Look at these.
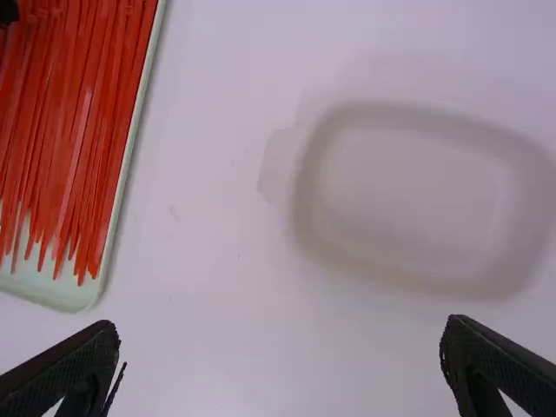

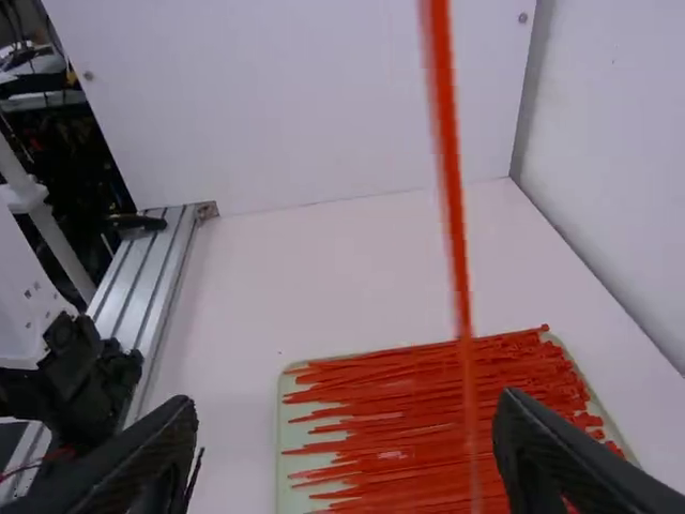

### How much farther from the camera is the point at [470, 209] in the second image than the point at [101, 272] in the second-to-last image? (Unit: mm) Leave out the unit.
489

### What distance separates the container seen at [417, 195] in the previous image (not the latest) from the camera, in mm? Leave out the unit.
280

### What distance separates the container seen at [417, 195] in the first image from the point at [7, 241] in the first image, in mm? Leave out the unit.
399

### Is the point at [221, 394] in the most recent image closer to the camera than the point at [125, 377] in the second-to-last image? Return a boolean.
false

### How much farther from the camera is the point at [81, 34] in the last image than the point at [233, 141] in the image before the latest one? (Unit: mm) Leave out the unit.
332

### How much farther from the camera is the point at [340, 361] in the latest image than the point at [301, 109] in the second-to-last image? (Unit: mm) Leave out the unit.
258

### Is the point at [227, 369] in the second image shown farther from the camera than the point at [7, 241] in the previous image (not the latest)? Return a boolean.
true

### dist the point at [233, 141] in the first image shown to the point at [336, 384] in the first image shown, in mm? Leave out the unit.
233

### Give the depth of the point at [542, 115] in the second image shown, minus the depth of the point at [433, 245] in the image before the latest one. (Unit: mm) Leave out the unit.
496

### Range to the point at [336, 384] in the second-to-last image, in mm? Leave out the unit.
294

